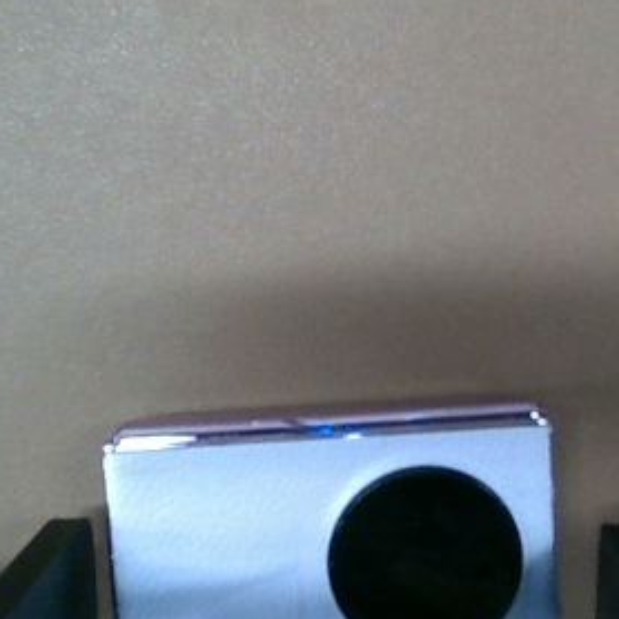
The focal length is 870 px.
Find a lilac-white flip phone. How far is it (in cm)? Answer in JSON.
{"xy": [332, 588], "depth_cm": 14.2}
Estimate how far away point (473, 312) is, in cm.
15.9
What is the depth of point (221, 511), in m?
0.142
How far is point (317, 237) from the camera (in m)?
0.157
